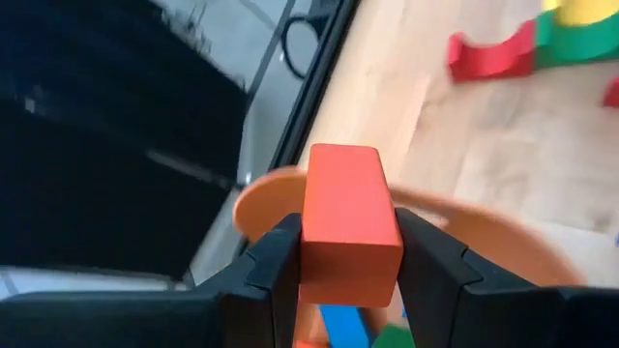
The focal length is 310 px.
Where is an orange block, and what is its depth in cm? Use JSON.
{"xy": [351, 240], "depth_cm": 8.9}
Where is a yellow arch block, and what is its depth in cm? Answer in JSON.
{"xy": [573, 15], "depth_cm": 23.7}
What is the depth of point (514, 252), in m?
0.138
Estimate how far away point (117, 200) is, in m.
1.149
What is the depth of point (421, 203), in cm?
14.8
